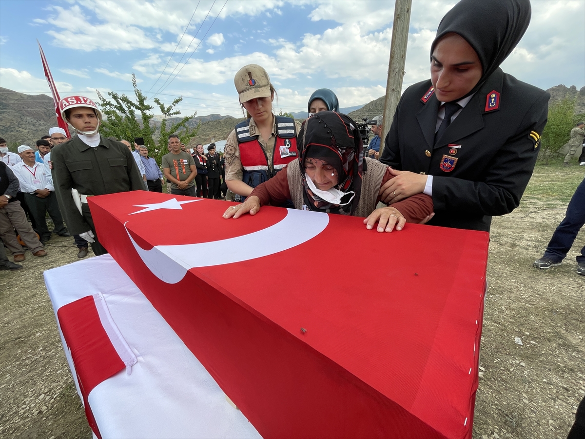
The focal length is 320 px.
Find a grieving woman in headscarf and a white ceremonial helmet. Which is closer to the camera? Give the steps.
Grieving woman in headscarf: at (336, 178), depth ≈ 104.8 cm
White ceremonial helmet: at (78, 103), depth ≈ 179.3 cm
Compare the depths: 104.8 < 179.3
Closer to the camera: grieving woman in headscarf
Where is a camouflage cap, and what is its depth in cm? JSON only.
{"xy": [252, 82], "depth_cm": 151.9}
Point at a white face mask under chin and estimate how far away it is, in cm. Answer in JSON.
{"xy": [329, 193], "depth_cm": 106.8}
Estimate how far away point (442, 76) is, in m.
0.917
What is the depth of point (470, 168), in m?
0.999
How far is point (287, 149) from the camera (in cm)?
168.7
